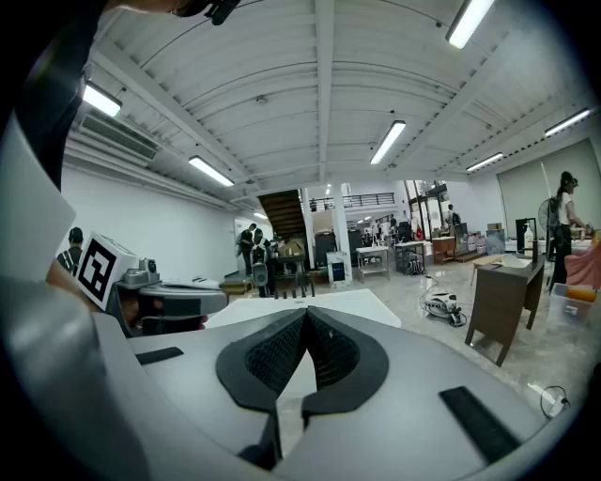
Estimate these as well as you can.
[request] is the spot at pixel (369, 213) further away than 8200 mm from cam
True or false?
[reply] false
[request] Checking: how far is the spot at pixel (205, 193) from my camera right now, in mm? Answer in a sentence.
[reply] The distance between the lens and the spot at pixel (205, 193) is 3022 mm.
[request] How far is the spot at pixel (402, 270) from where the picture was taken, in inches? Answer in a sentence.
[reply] The camera sees the spot at pixel (402, 270) at a depth of 134.9 in.
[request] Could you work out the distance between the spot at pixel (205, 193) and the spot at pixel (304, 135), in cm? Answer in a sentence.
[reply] A string stretched from the spot at pixel (205, 193) to the spot at pixel (304, 135) would measure 273.8 cm.
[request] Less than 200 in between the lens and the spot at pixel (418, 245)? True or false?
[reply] true
